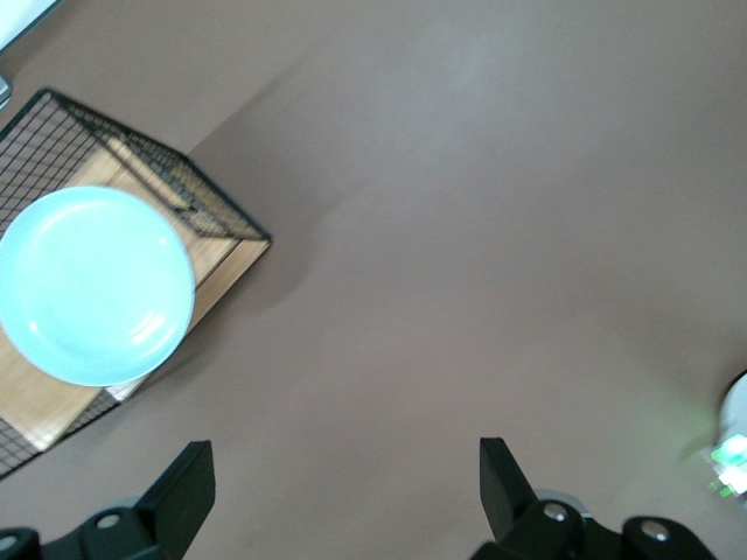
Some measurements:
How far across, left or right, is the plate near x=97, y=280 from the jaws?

Probably 25.0 cm to the left.

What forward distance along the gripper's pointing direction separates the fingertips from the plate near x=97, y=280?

Still 26.8 cm.

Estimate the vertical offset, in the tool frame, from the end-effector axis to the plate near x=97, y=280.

You'd move 3.1 cm up.

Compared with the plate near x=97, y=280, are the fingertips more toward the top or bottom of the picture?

The fingertips are nearer the bottom of the picture than the plate near x=97, y=280.

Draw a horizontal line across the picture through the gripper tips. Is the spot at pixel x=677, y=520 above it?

No.

